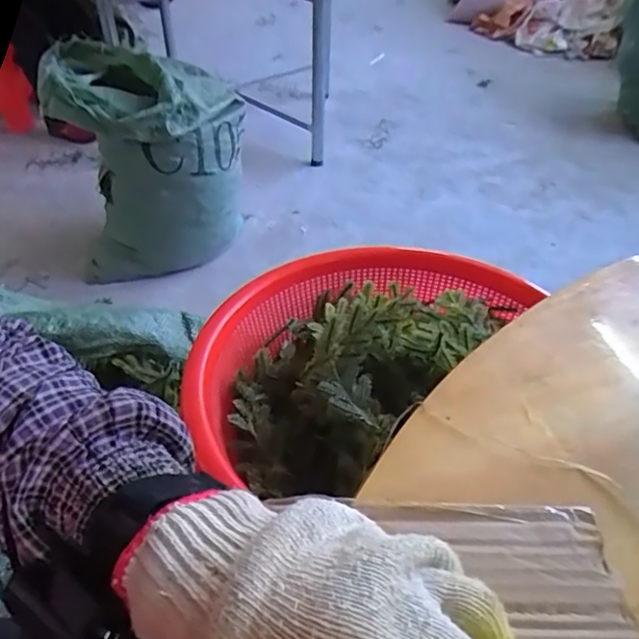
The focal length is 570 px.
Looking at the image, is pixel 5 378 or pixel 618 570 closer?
pixel 618 570

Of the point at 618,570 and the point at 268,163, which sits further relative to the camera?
the point at 268,163

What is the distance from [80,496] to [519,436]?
0.785ft

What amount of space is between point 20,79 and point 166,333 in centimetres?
191.4

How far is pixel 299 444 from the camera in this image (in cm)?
54.9

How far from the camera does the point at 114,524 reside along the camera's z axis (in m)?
0.249

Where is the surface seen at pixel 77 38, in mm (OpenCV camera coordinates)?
(-584, -677, 1387)

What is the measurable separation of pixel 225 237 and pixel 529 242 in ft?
3.196

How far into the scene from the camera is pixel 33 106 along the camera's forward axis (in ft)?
7.145

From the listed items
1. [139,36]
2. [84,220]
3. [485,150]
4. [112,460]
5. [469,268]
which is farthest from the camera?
[139,36]

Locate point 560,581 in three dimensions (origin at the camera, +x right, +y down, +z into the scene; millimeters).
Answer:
(113, 123, 271)

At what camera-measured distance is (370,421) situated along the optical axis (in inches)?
19.40

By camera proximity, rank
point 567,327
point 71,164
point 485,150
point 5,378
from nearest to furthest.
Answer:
point 5,378
point 567,327
point 71,164
point 485,150

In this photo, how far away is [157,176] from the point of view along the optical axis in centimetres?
140.0

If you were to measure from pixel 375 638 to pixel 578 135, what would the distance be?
236.8 centimetres

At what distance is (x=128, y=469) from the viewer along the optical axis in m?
0.271

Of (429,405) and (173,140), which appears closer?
(429,405)

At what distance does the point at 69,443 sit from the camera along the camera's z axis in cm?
27.3

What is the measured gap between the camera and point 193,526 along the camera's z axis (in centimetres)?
23.8

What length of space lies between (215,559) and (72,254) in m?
1.610

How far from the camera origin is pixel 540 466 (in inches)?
12.79

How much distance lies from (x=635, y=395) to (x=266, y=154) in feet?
6.046

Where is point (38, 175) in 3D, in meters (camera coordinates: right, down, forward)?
(-0.957, -0.491, 1.960)
